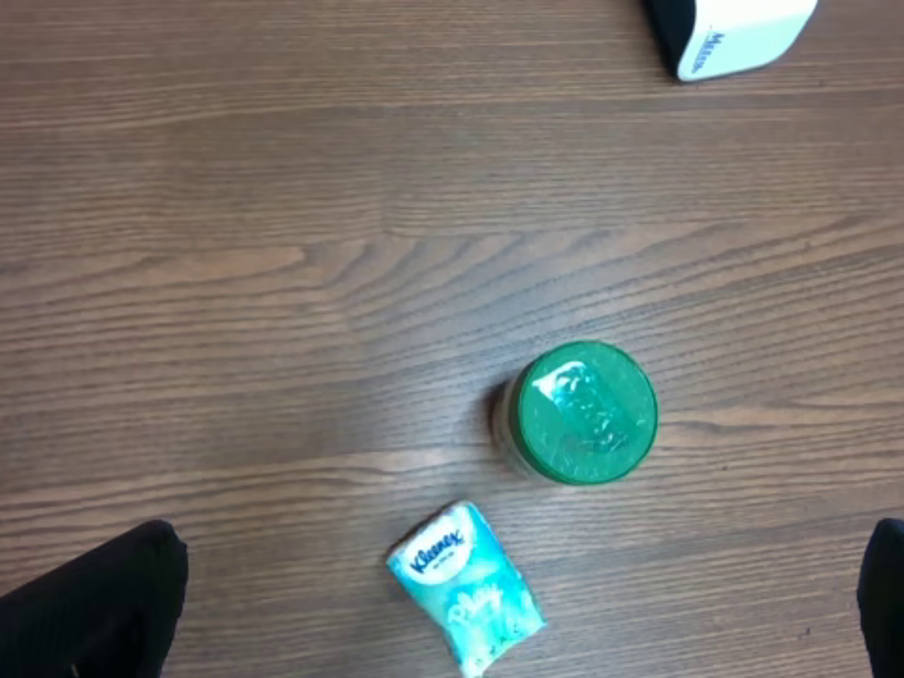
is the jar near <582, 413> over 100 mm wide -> nope
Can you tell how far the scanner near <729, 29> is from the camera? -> 373 mm
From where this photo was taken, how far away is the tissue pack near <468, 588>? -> 299 mm
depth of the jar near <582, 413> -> 272 mm
